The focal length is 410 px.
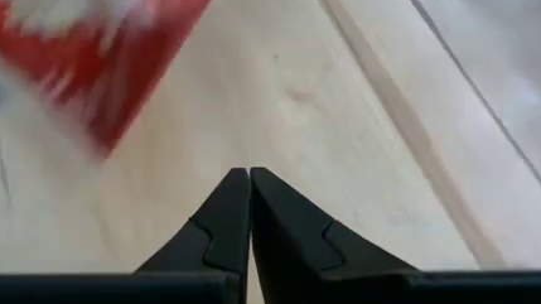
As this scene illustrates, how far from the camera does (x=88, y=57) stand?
0.126 m

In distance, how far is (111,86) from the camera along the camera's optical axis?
132 millimetres

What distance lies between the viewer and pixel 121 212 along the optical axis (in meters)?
0.164

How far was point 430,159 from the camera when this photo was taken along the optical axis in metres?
0.188

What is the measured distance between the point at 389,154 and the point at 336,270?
13.2cm

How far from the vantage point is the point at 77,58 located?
0.126 metres

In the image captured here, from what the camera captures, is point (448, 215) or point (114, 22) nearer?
point (114, 22)

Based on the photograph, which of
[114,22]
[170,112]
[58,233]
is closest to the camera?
[114,22]

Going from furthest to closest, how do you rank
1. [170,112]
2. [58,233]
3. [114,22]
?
[170,112] > [58,233] > [114,22]

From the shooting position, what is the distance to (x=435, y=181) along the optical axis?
185mm

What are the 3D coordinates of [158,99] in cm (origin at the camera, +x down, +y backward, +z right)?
(-2.4, -18.0, -5.1)

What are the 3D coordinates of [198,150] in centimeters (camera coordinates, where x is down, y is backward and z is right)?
(-0.1, -17.6, -3.1)

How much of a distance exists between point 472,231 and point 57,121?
18.2cm

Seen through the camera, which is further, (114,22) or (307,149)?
(307,149)

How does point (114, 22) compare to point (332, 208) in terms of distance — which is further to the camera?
point (332, 208)

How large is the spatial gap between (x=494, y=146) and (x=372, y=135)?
0.054 meters

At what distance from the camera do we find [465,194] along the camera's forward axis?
0.185 m

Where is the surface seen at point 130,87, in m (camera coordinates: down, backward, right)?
(-0.022, -0.133, -0.047)

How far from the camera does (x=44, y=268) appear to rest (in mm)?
154

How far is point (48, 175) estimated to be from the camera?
0.539ft

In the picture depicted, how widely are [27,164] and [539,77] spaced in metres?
0.237

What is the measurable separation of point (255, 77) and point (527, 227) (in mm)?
130

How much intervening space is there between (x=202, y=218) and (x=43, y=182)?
0.396ft
